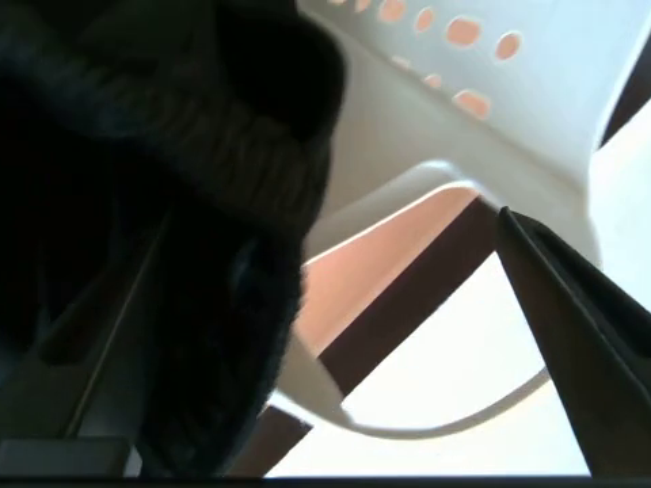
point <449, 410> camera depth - 0.596 m
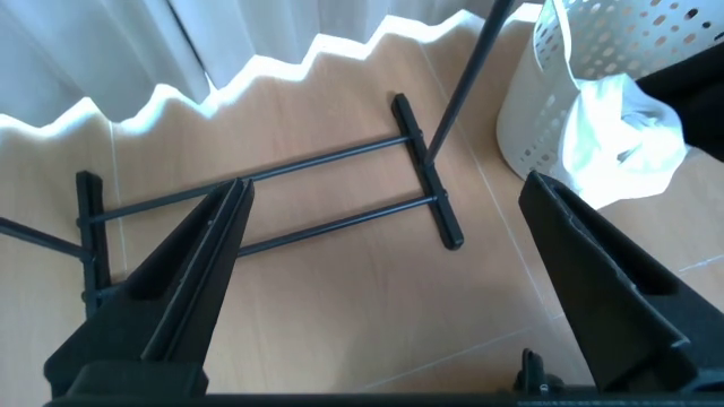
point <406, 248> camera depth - 0.835 m
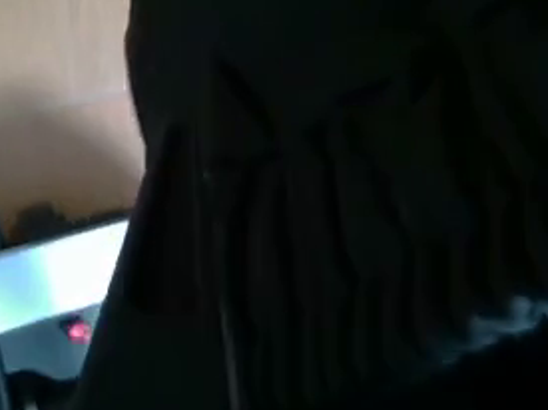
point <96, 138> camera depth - 1.048 m
